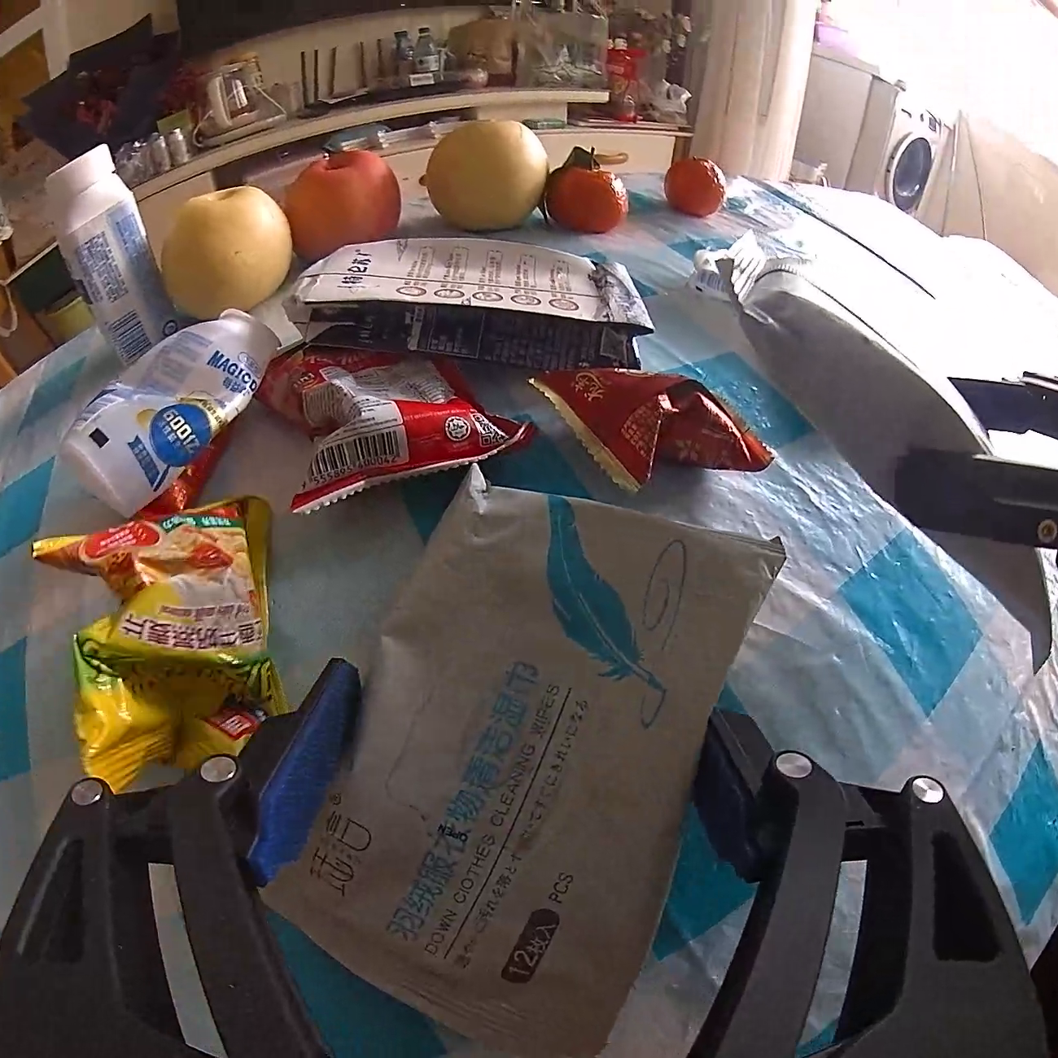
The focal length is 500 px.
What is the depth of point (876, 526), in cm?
15.6
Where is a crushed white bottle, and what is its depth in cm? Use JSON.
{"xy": [145, 424], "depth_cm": 12.4}
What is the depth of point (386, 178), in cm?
23.9
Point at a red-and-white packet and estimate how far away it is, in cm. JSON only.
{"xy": [385, 417], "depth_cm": 14.1}
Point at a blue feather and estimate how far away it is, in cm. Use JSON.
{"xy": [588, 608], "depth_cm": 10.9}
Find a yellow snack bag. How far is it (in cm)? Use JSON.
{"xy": [177, 677], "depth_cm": 9.8}
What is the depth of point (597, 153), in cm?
118.9
